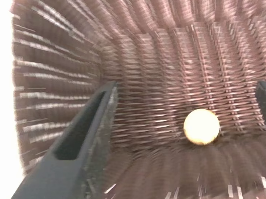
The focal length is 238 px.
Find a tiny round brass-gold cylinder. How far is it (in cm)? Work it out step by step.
Pixel: (201, 126)
Edges: (183, 126), (220, 126)
Size in pixels = 220 - 183 = 37 px
True size ≈ 3.9 cm
Distance = focal length × true size / size in pixels = 238 × 3.9 / 37 = 25.1 cm
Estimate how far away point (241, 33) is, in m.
0.272
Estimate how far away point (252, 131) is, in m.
0.259
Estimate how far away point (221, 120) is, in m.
0.264
